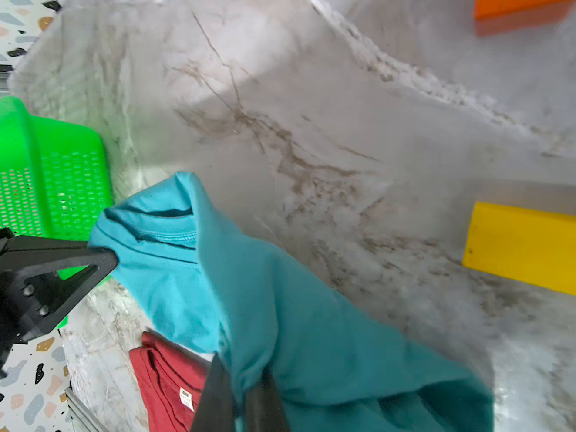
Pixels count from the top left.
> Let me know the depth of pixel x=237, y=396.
7.5 centimetres, roughly.
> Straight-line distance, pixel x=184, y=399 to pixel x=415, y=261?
Just about 30.3 centimetres.
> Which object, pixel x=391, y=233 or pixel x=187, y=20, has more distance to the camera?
Pixel x=187, y=20 is farther.
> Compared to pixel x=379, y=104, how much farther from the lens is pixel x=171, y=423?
18.8 centimetres farther.
